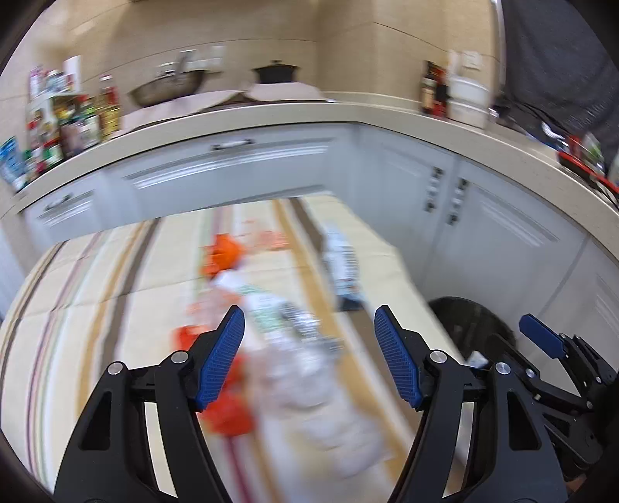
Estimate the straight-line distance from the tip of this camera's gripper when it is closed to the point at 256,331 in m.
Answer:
0.114

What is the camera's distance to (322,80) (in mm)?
991

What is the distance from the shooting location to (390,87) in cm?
73.6

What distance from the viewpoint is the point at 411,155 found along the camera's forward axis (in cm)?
56.2

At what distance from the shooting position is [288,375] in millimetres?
158

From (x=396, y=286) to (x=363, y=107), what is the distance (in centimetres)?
61.1

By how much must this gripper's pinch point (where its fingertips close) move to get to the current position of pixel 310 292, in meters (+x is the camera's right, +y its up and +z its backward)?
(0.000, -0.012, -0.135)

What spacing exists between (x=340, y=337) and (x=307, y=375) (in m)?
0.067

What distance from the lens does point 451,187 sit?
47.4 cm

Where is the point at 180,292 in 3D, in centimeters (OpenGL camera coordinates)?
(-16.0, -5.2, -25.9)

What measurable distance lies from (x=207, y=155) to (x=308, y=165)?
31.8 centimetres

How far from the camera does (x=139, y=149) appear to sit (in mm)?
462

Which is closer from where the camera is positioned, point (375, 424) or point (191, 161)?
point (375, 424)

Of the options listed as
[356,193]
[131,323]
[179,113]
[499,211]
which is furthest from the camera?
[356,193]

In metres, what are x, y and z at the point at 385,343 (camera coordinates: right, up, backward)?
(0.034, -0.042, -0.099)

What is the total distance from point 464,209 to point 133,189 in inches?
33.91

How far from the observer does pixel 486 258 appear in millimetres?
430

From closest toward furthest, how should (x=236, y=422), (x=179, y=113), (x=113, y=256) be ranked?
(x=236, y=422), (x=113, y=256), (x=179, y=113)

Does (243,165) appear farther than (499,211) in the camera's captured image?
Yes

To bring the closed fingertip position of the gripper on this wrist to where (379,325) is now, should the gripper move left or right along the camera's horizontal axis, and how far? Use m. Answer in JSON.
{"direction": "right", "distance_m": 0.034}

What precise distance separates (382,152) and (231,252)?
0.579 metres

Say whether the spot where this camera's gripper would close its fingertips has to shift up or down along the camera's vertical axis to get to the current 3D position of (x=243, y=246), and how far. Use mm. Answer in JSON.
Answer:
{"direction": "up", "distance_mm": 41}

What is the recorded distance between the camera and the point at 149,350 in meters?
0.190

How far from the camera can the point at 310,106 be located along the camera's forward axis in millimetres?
603

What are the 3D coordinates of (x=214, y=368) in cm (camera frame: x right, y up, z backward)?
(-3.5, -4.3, -7.5)

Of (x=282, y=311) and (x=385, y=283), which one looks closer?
(x=282, y=311)

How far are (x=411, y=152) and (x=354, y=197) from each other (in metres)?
0.340
